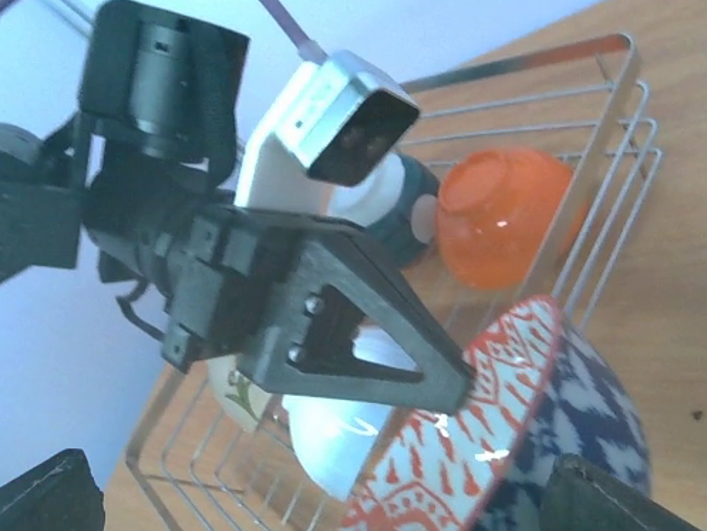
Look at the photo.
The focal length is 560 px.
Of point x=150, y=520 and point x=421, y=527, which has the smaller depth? point x=421, y=527
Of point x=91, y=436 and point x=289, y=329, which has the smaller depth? point x=289, y=329
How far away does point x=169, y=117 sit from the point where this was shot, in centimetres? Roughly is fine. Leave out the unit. 24
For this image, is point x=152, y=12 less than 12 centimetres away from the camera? No.
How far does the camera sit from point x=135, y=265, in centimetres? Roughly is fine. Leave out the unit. 26
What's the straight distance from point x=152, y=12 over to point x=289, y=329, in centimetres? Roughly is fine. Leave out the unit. 14
